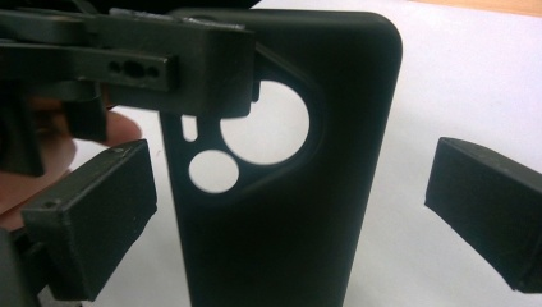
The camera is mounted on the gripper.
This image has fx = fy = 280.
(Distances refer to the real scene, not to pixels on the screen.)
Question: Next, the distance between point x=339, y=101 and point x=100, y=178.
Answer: approx. 7.9 cm

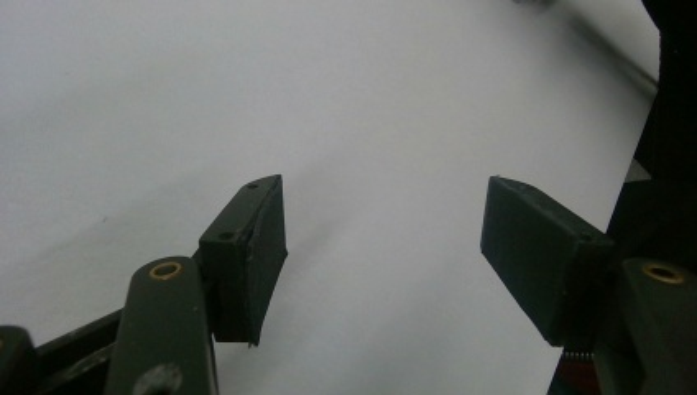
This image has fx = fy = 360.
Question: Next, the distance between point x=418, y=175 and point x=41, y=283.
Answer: approx. 16.3 cm

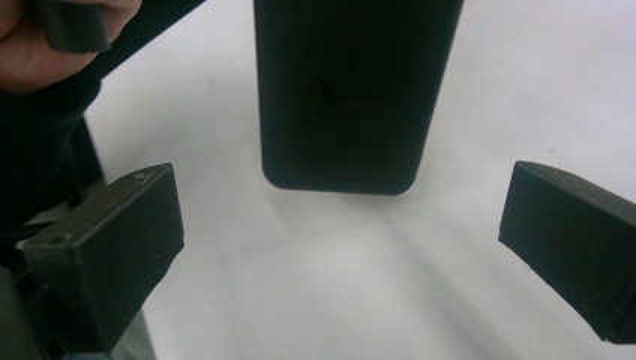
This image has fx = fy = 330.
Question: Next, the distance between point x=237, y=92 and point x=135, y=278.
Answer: approx. 24.7 cm

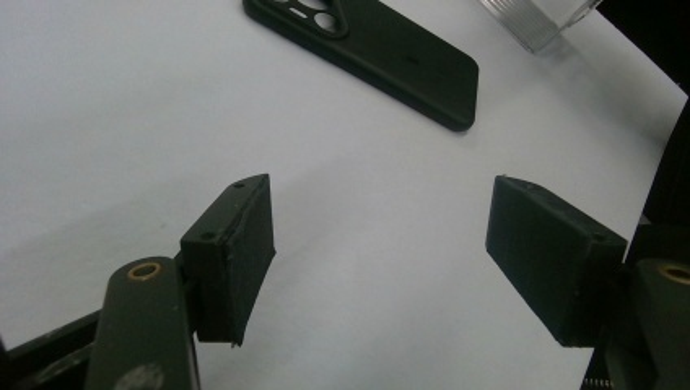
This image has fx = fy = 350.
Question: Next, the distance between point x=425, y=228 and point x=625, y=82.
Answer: approx. 36.7 cm

